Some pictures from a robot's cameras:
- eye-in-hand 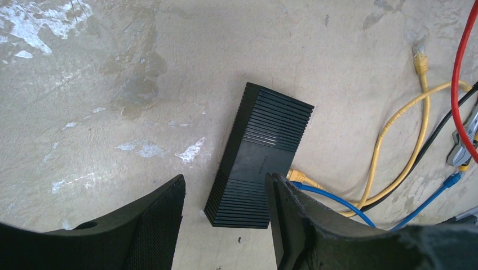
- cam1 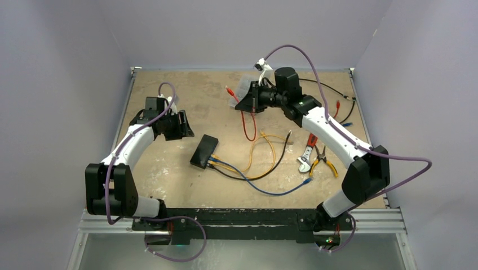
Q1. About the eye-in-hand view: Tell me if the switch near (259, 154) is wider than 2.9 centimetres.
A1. yes

